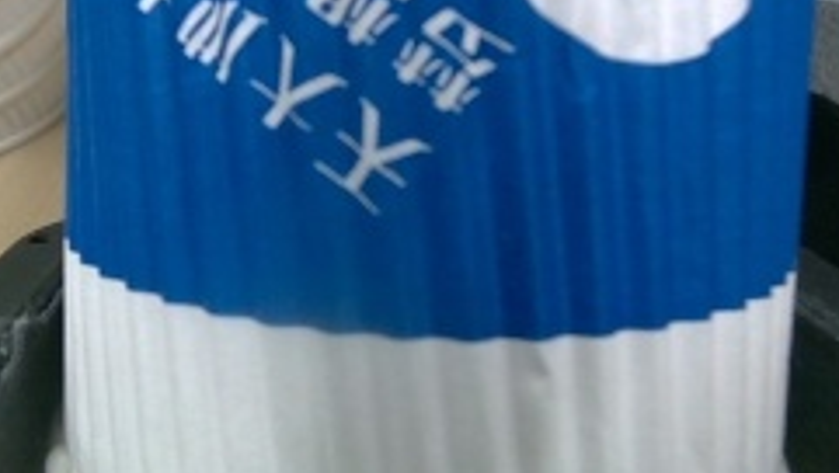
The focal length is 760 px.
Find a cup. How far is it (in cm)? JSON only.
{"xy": [419, 224], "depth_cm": 5.0}
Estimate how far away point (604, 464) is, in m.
0.05
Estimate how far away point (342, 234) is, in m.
0.05
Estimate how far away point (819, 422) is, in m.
0.07
